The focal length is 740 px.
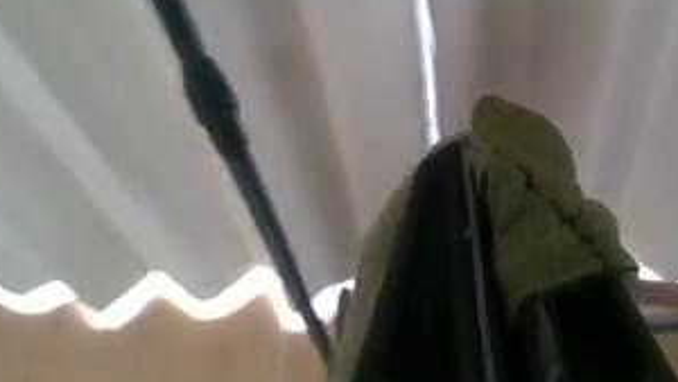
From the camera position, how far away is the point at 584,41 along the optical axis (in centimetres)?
78.5

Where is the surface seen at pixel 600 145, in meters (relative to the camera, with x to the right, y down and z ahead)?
(0.348, -0.061, 0.938)

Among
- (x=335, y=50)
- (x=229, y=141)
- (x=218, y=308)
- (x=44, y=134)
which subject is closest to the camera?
(x=229, y=141)

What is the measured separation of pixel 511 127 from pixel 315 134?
0.794 metres

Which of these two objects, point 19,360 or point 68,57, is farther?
point 19,360

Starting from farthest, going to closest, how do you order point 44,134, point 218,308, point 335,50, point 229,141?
point 218,308
point 44,134
point 335,50
point 229,141

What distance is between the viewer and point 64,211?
115.9 centimetres

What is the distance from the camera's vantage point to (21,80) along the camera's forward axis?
0.899m

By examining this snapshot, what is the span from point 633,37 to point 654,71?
0.070 metres

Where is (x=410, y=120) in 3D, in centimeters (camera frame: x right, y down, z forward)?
(9.1, -8.7, 90.9)

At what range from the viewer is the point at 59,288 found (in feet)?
4.589

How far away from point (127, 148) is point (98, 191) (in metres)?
0.133

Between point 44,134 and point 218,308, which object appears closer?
point 44,134

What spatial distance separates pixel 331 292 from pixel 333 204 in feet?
0.850

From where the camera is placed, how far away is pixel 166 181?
3.535 ft

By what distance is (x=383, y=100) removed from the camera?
2.895 ft

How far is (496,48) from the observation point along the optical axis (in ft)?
2.660

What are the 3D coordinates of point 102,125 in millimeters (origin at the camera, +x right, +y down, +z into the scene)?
(-294, -83, 963)

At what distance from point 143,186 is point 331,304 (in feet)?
1.300

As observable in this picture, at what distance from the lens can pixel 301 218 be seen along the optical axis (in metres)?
1.106

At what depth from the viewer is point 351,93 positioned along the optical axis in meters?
0.882

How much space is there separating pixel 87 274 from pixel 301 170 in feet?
1.775

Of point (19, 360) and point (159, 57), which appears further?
point (19, 360)
